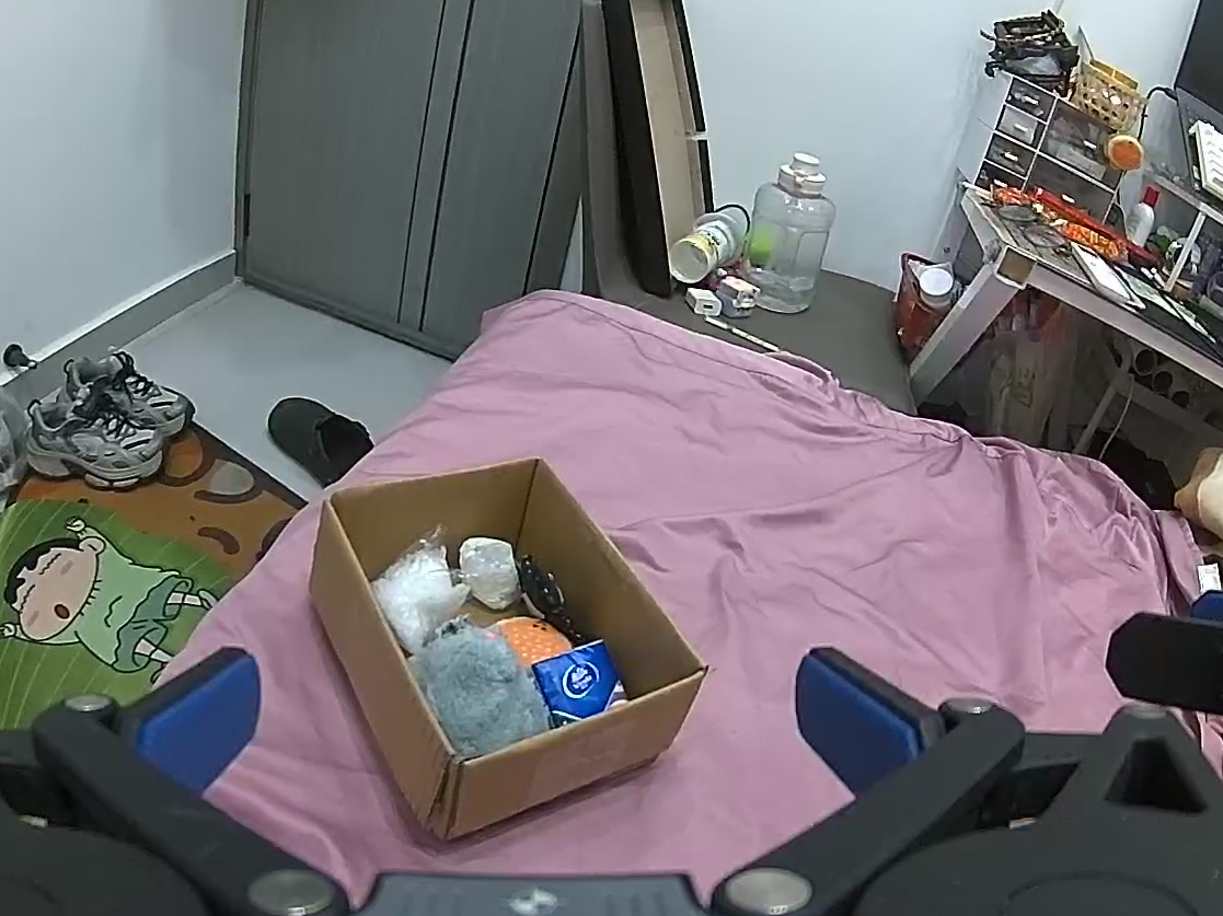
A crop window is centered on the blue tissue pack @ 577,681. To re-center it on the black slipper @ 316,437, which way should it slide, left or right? Left
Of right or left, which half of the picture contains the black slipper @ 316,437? Left
